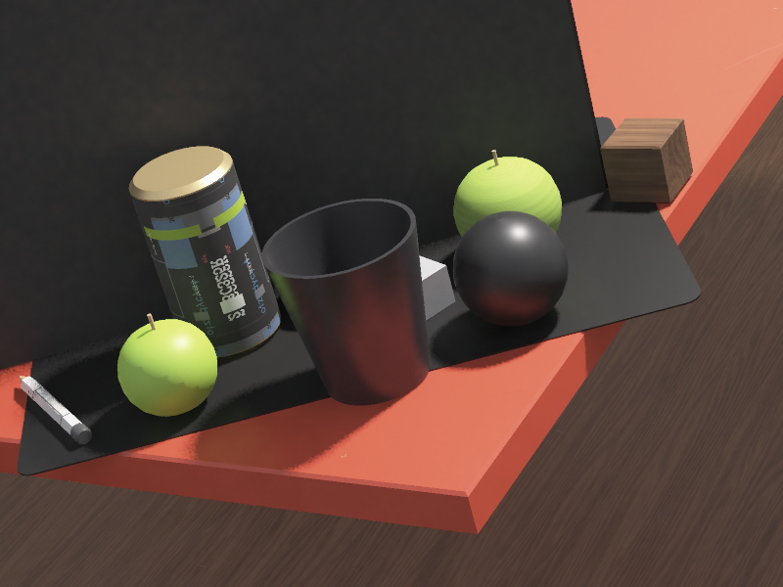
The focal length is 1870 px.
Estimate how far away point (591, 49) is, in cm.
147.2
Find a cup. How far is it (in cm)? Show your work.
Location: (359, 304)
Edge pixels: (323, 207), (413, 387)
Apparent size = √((413 - 323)² + (387 - 207)²) = 201 px
Real size ≈ 12.1 cm
Distance from the camera = focal length × real size / apparent size = 1870 × 12.1 / 201 = 112.6 cm
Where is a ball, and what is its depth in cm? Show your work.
Location: (510, 268)
Edge pixels: (510, 210), (510, 326)
Apparent size = 326 - 210 = 116 px
Real size ≈ 6.8 cm
Distance from the camera = focal length × real size / apparent size = 1870 × 6.8 / 116 = 109.6 cm
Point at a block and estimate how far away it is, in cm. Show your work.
Location: (647, 159)
Edge pixels: (603, 160), (690, 160)
Apparent size = 690 - 603 = 87 px
Real size ≈ 6.0 cm
Distance from the camera = focal length × real size / apparent size = 1870 × 6.0 / 87 = 129.0 cm
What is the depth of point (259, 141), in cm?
119.8
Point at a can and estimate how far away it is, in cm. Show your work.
Location: (206, 248)
Edge pixels: (173, 152), (240, 354)
Apparent size = √((240 - 173)² + (354 - 152)²) = 213 px
Real size ≈ 13.3 cm
Distance from the camera = focal length × real size / apparent size = 1870 × 13.3 / 213 = 116.8 cm
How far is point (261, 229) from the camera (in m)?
1.226
